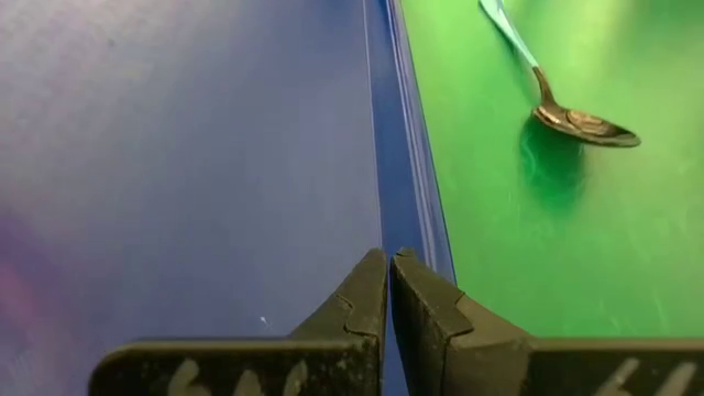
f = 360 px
the tray @ (188, 165) forward distance from tips along the gripper's axis (meters): 0.07
the tray @ (188, 165) left-right relation to gripper: left
